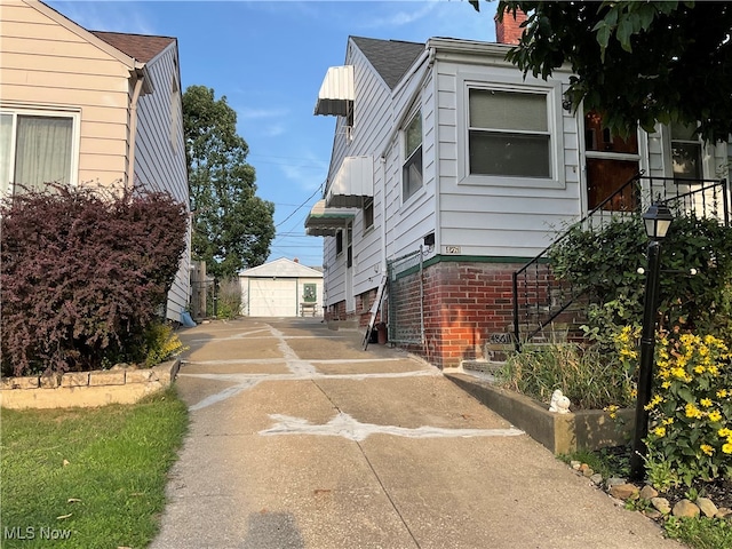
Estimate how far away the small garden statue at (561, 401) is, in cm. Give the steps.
Edge pixels: (559, 389), (559, 413)
Actual size ≈ 20.1 cm
Apparent size = 413 - 389 = 24 px
Focal length ≈ 550 px
Depth = focal length * actual size / apparent size = 550 * 20.1 / 24 = 460.6 cm
